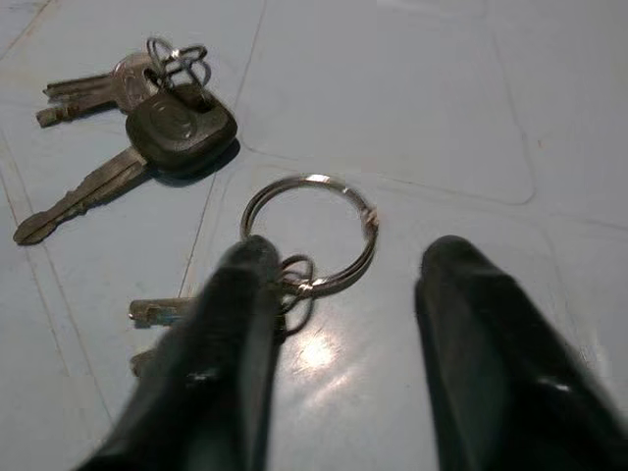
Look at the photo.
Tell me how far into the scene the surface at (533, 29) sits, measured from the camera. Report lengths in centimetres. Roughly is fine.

19 cm

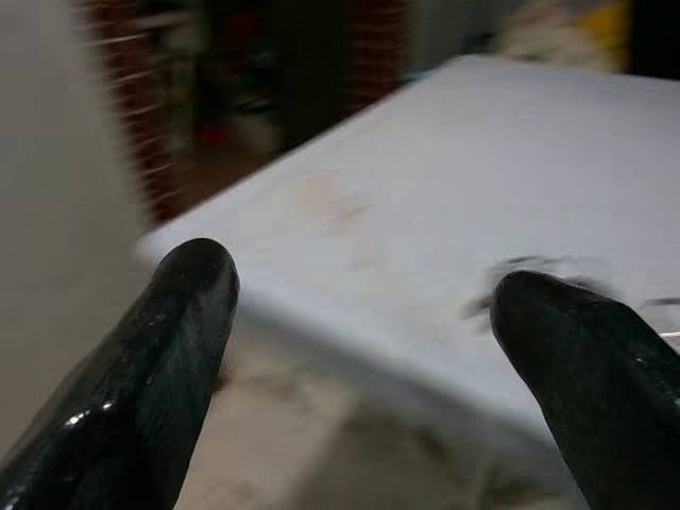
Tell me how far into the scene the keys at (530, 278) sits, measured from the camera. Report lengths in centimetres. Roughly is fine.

9 cm

